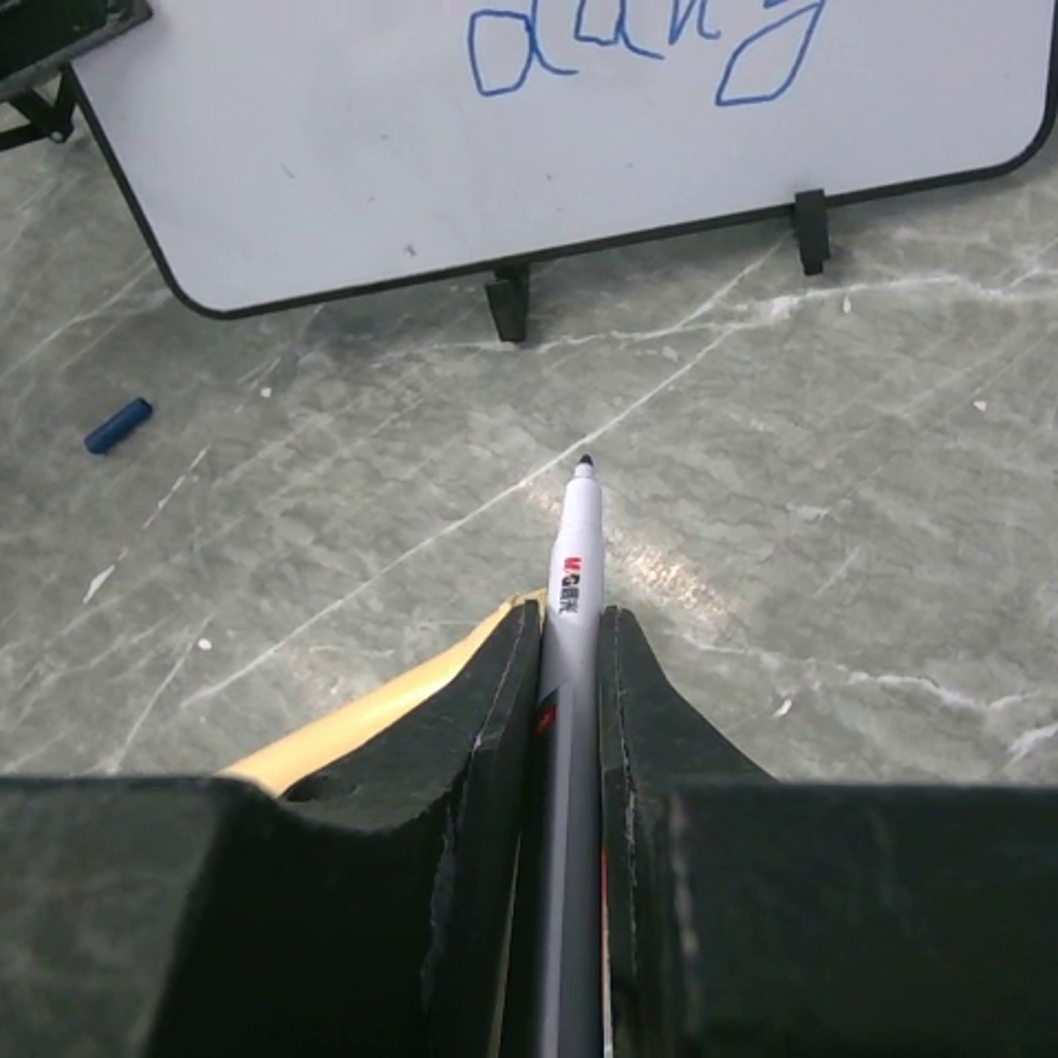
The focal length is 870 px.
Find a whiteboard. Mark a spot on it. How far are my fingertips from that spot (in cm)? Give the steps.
Where the fingertips would meet: at (572, 632), depth ≈ 14.9 cm
Whiteboard: at (305, 148), depth ≈ 39.8 cm
Forward = object depth - fingertip depth = 39.8 - 14.9 = 24.9 cm
Right of the fingertips ≈ -13.2 cm
Down from the fingertips ≈ -19.2 cm
Straight-line distance = √(forward² + right² + down²) = √(24.9² + (-13.2)² + (-19.2)²) = 34.1 cm
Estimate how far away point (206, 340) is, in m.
0.511
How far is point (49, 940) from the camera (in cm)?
3.1
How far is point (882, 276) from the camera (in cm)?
39.9
